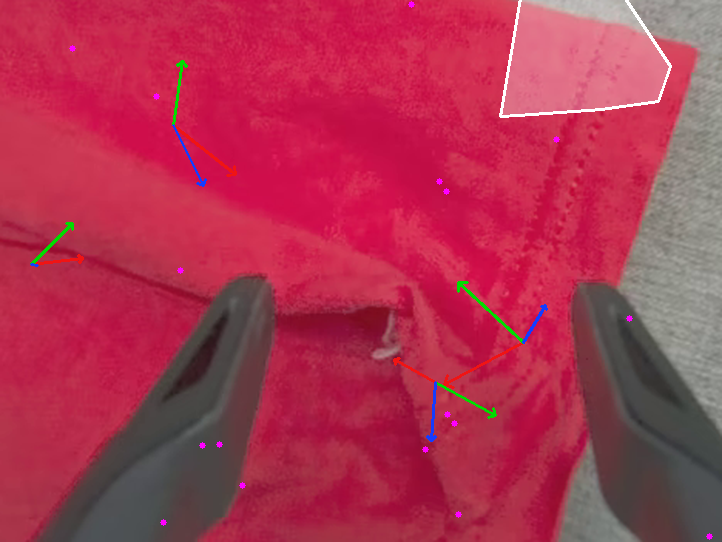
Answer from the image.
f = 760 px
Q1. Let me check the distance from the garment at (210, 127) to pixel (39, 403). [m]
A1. 0.065m

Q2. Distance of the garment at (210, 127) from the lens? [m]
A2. 0.157m

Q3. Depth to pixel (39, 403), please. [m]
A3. 0.154m

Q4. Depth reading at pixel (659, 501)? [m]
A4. 0.077m

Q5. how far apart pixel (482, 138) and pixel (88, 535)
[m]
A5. 0.098m

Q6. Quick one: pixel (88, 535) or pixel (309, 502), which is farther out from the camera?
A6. pixel (309, 502)

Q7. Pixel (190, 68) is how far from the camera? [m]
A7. 0.159m

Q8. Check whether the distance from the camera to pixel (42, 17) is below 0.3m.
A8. yes

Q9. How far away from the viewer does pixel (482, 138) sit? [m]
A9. 0.140m

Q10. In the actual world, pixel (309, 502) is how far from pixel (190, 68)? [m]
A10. 0.091m

